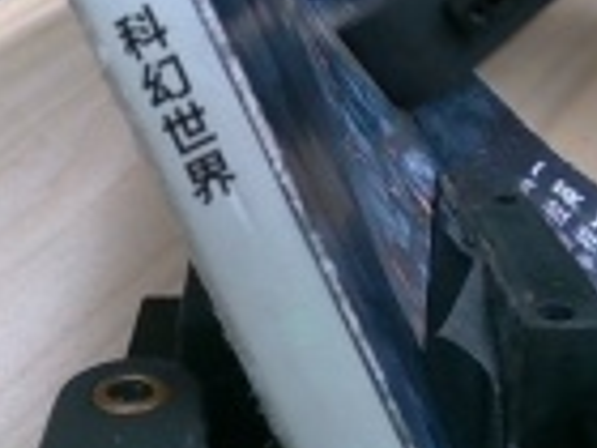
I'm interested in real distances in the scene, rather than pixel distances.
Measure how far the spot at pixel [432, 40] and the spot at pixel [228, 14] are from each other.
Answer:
Approximately 11.6 centimetres.
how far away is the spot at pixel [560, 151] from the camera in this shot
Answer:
Approximately 24.7 centimetres.
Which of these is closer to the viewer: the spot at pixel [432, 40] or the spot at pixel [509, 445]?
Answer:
The spot at pixel [509, 445].
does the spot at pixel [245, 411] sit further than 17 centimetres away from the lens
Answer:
No.
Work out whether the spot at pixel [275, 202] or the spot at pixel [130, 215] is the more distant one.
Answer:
The spot at pixel [130, 215].
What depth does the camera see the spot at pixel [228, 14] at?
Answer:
Approximately 6.9 centimetres.
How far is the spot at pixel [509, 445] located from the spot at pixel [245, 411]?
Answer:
Approximately 2.3 centimetres.
